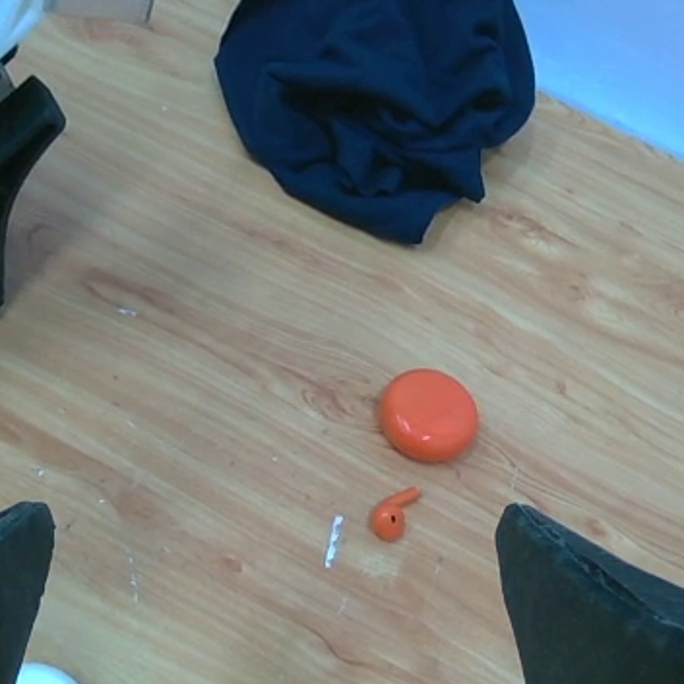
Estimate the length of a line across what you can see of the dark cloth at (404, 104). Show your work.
Actual span ≈ 19.3 cm
Edge pixels: (227, 104), (531, 104)
Span in the image = 531 − 227 = 304 px
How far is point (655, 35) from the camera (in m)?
0.53
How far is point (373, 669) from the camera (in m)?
0.32
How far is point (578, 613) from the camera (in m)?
0.11
